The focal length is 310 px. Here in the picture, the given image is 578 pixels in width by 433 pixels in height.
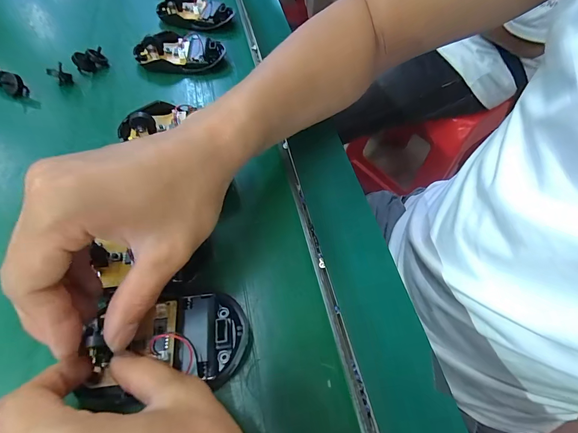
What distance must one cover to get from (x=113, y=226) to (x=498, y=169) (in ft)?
0.843

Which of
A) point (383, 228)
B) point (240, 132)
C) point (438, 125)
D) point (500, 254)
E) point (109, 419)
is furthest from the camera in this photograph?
point (438, 125)

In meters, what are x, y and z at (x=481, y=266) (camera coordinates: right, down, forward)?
(0.157, 0.040, 0.245)

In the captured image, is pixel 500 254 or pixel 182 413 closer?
pixel 182 413

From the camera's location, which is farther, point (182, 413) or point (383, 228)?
point (383, 228)

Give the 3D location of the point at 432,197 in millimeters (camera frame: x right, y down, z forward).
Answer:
(181, -24, 382)

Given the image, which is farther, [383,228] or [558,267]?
[383,228]

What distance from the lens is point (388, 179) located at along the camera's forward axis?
0.994 meters

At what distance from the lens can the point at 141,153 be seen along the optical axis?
14.8 centimetres

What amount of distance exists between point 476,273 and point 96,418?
0.264m

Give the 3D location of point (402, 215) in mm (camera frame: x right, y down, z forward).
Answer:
(160, -1, 426)

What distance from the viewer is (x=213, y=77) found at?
34.3 centimetres

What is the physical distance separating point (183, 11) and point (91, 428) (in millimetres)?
444

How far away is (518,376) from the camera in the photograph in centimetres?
26.0

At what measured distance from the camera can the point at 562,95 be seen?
0.177 m

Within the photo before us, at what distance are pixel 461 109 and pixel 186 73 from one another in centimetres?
66.2

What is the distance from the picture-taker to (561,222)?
18.0 cm

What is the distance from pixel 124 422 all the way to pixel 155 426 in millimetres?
11

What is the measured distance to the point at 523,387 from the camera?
10.36 inches

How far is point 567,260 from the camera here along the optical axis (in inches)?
7.05

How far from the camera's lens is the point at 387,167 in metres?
1.327

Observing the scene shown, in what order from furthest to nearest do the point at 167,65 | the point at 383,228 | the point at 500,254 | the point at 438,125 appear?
1. the point at 438,125
2. the point at 383,228
3. the point at 167,65
4. the point at 500,254

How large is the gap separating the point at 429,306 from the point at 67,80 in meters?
0.436
